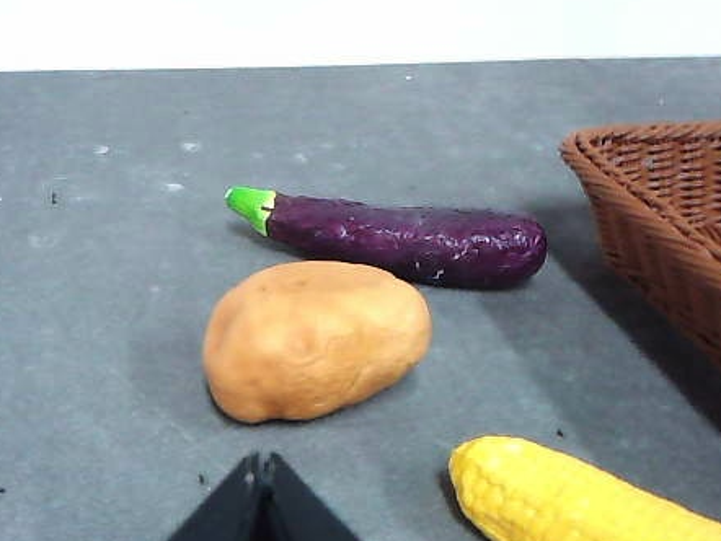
Question: to bring the potato to the basket at (679, 193), closer to camera or farther from camera?
(A) farther
(B) closer
Answer: A

Question: which way does the eggplant need to move to get to the basket at (679, 193)? left or right?
(A) right
(B) left
Answer: A

Question: To open up space between the gripper and the potato, which way should the gripper move sideways?
(A) left
(B) right
Answer: A

Question: which way does the potato move in the image to get to the basket at (679, 193), up or down?
(A) up
(B) down
Answer: A

Question: quick one: in the image, would the potato go down or up to get to the eggplant?
(A) down
(B) up
Answer: B

